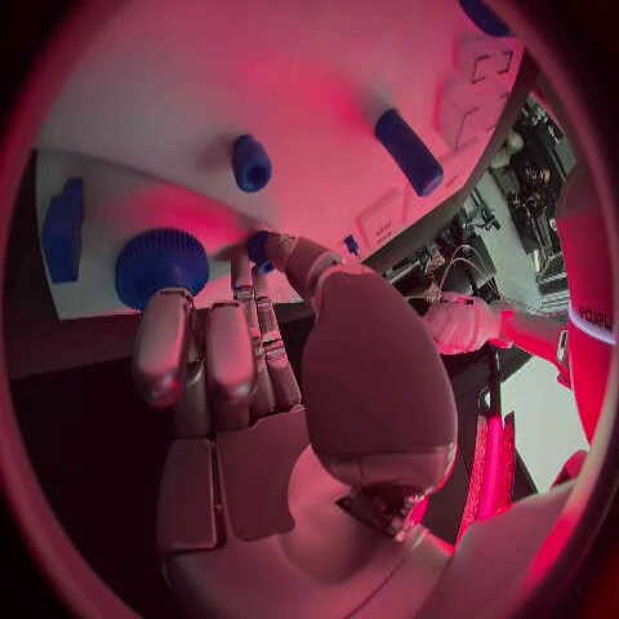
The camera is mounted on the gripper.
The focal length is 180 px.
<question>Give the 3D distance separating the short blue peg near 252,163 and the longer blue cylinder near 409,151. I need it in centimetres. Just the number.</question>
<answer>7.0</answer>
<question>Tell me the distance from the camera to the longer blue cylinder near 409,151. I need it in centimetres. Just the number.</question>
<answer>5.9</answer>
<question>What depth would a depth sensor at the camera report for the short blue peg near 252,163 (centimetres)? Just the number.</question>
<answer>4.7</answer>
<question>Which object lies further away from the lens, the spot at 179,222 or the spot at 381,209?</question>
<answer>spot at 381,209</answer>
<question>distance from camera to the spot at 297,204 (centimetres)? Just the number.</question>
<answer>10.5</answer>
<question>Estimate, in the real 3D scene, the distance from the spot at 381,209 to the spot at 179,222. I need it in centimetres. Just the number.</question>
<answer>17.6</answer>
